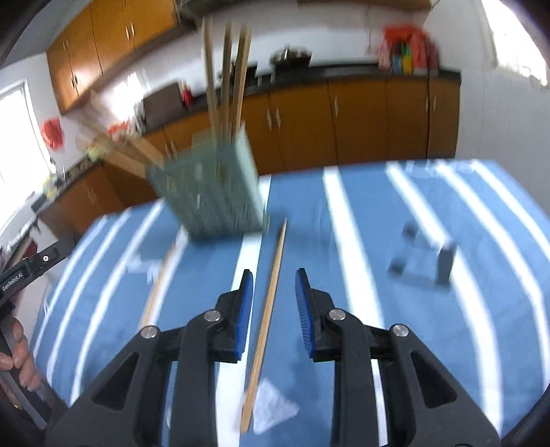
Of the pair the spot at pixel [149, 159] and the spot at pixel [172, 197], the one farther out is the spot at pixel [172, 197].
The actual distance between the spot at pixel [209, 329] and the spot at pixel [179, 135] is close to one hundred fifty-one centimetres.
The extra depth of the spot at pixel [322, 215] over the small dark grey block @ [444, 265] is twelve centimetres.
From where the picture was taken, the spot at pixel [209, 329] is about seven centimetres away.
